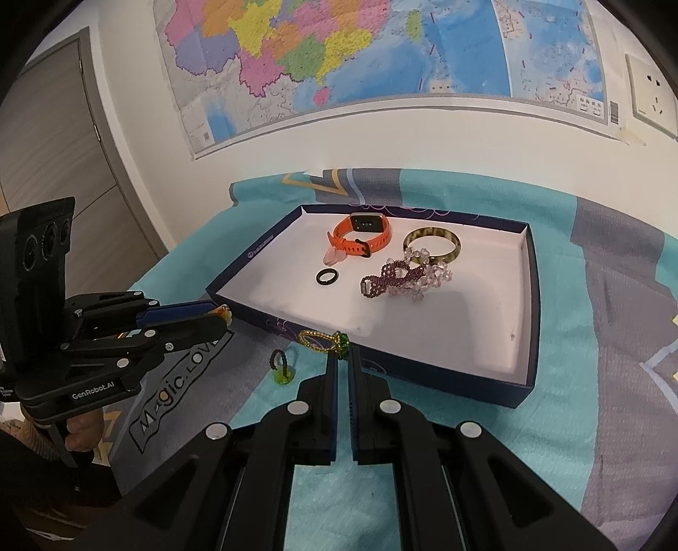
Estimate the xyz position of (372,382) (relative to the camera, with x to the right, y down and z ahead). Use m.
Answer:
(0.012, 0.034, 0.095)

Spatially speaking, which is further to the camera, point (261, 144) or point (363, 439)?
point (261, 144)

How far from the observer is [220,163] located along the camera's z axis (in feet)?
1.856

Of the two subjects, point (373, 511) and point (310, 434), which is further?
point (373, 511)

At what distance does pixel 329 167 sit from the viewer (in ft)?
1.363

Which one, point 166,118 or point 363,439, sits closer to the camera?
point 363,439

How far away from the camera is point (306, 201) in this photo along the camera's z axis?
18.33 inches

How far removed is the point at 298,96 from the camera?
1.109ft

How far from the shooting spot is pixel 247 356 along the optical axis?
0.215 metres

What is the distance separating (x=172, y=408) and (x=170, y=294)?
0.666 ft

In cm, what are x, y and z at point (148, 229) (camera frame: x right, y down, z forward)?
(-104.2, -34.6, 110.1)

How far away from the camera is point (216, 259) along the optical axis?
0.367m

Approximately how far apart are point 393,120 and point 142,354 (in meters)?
0.380

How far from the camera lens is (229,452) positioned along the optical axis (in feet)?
0.195

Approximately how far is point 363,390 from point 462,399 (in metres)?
0.097

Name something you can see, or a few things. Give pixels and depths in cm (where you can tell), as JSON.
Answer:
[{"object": "dark blue box lid", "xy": [531, 305], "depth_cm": 15.8}, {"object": "horn-coloured bangle", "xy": [432, 243]}, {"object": "green stone", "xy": [343, 345], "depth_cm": 11.8}, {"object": "orange watch", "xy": [362, 233]}, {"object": "black ring", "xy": [327, 276]}]

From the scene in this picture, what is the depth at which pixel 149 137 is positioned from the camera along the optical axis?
674 millimetres

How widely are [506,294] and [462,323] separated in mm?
54
